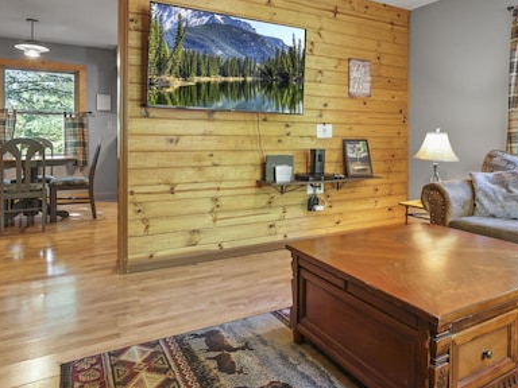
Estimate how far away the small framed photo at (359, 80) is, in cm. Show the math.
Edge pixels: (358, 59), (358, 97)
Real size ≈ 40.6 cm
Size in the image = 97 − 59 = 38 px
Focal length ≈ 400 px
Distance from the camera = focal length × real size / size in the image = 400 × 40.6 / 38 = 427.4 cm
